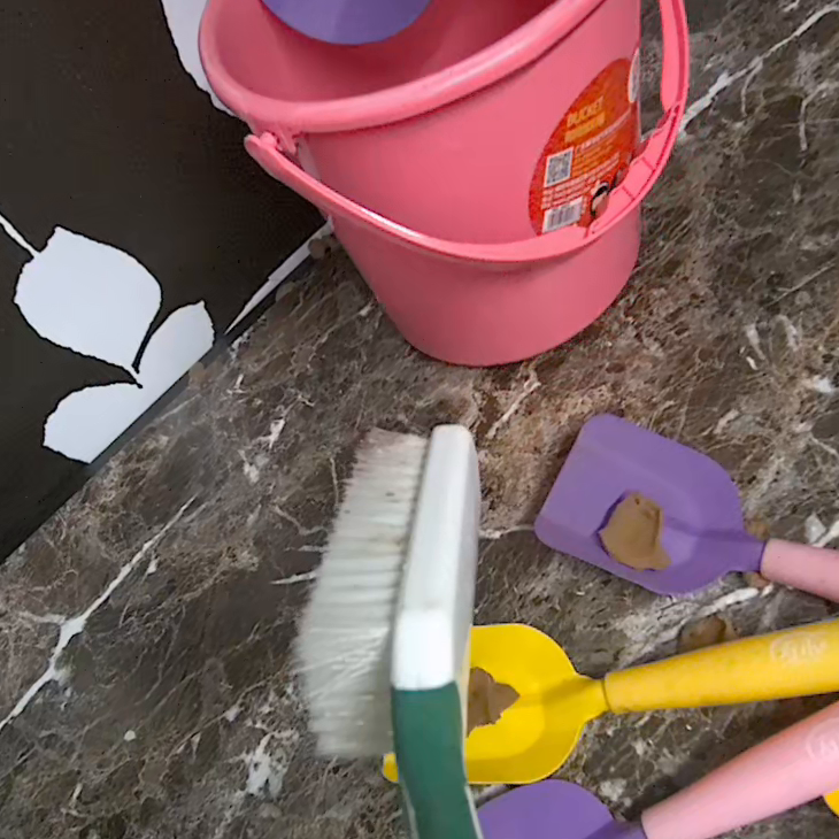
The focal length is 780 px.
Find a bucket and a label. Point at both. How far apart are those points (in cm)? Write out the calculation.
Bucket: pixel (459, 137), depth: about 30.0 cm
Label: pixel (589, 152), depth: about 33.1 cm
Gap across the image: about 5.6 cm
Depth gap = 33.1 - 30.0 = 3.1 cm
Distance = sqrt(gap across the image^2 + depth gap^2) = sqrt(5.6^2 + 3.1^2) = 6.4 cm
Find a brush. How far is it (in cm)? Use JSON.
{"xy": [382, 645], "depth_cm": 12.6}
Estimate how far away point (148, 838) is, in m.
0.38
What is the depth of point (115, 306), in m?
0.51
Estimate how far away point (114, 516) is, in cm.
48.7
